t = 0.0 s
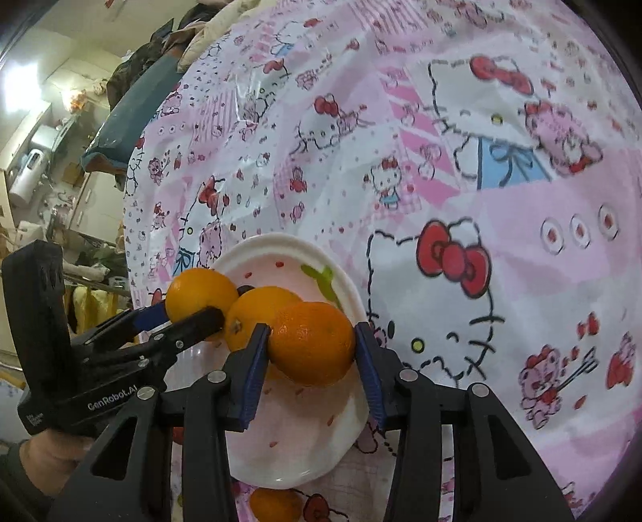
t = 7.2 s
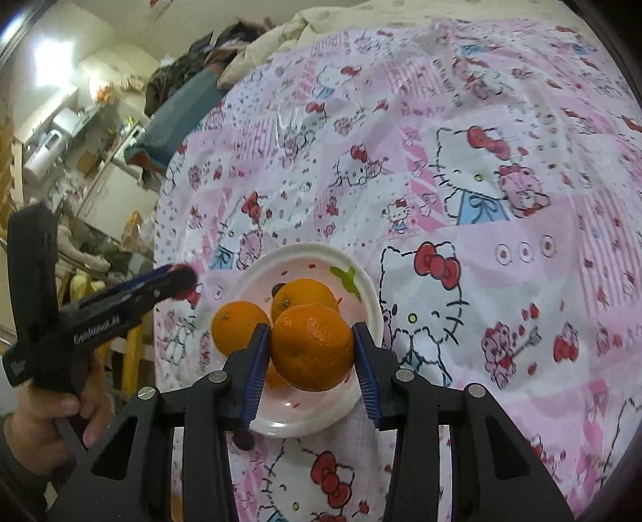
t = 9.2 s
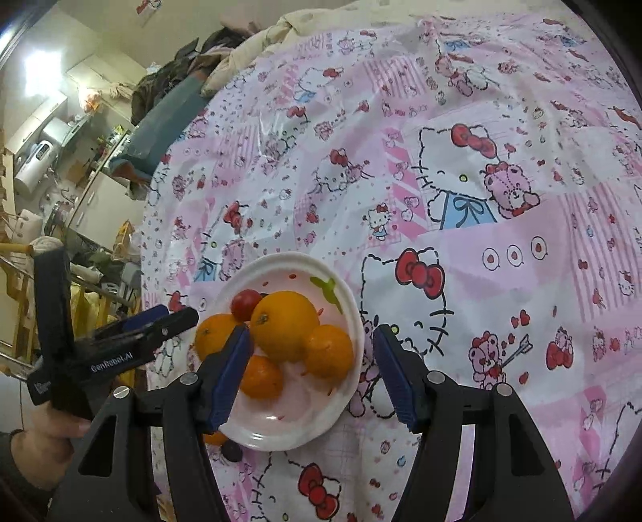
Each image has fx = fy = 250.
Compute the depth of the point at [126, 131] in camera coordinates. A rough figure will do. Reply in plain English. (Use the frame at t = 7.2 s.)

The point at [126, 131] has a depth from the camera of 1902 mm.

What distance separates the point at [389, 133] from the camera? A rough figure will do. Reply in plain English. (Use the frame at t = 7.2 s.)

From the lens, the point at [389, 133] is about 272 mm away.

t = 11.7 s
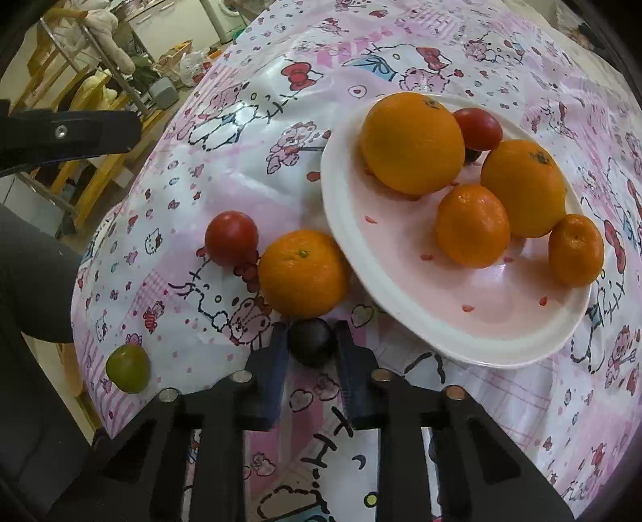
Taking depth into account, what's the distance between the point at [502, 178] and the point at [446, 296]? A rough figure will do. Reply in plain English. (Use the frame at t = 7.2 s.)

The 3D distance between the point at [502, 178] and the point at [446, 296] comes to 131 mm.

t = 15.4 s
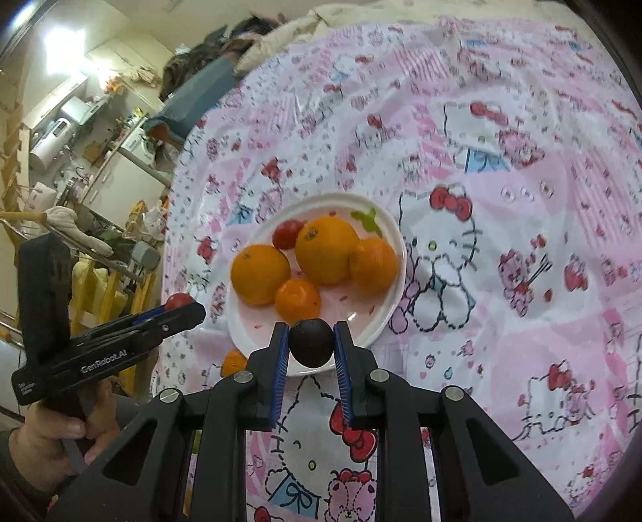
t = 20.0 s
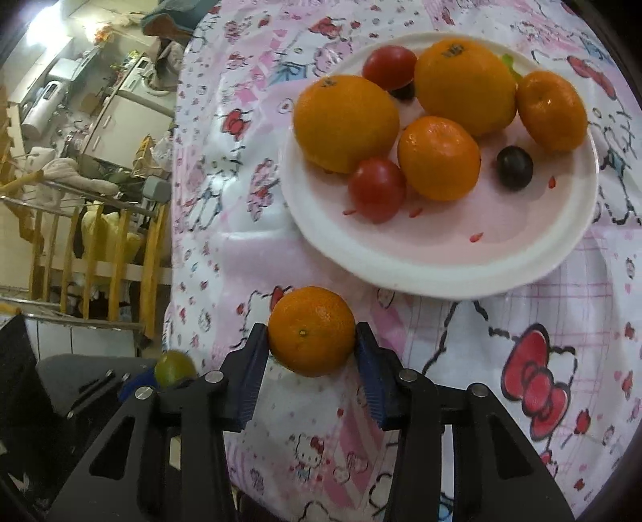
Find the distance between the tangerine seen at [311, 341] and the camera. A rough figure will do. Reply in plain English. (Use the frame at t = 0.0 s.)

The image puts the tangerine seen at [311, 341] at a depth of 98 mm.

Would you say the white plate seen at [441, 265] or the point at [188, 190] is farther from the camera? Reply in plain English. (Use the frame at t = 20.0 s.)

In terms of distance to the camera, between the white plate seen at [441, 265] and the point at [188, 190] the larger belongs to the point at [188, 190].

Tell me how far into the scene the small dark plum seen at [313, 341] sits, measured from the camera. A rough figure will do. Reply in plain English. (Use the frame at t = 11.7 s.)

The z-distance from the camera to the small dark plum seen at [313, 341] is 110 mm.

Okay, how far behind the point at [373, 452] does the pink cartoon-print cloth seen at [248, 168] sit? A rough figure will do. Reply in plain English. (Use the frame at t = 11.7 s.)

Depth-wise, the pink cartoon-print cloth seen at [248, 168] exceeds the point at [373, 452] by 62 mm.

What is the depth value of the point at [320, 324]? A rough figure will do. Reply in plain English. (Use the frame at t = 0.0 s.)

In camera coordinates, the point at [320, 324] has a depth of 102 mm.

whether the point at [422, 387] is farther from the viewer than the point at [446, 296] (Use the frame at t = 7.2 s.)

No.

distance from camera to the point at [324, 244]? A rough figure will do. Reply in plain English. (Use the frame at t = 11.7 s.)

From the lens, the point at [324, 244] is about 112 mm away.

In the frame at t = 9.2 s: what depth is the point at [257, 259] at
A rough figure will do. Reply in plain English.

Along the camera's viewing axis, the point at [257, 259] is 285 mm out.

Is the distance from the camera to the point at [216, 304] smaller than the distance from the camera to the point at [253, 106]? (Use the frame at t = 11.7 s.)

Yes.

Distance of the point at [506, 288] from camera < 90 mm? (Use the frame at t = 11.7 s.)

No.

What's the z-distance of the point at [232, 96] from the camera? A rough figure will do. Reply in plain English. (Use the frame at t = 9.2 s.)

The distance between the camera and the point at [232, 96] comes out to 469 mm.

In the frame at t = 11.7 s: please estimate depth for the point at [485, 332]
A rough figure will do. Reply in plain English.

The point at [485, 332] is at a depth of 95 mm.

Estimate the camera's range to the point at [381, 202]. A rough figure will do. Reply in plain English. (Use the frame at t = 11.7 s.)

Looking through the camera, the point at [381, 202] is about 136 mm away.

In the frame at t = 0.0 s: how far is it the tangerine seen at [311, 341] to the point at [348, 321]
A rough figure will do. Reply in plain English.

As the crow flies, the tangerine seen at [311, 341] to the point at [348, 321] is 23 mm.

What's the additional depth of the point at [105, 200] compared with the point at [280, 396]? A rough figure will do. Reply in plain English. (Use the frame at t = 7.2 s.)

From the camera, the point at [105, 200] is more distant than the point at [280, 396] by 1483 mm.

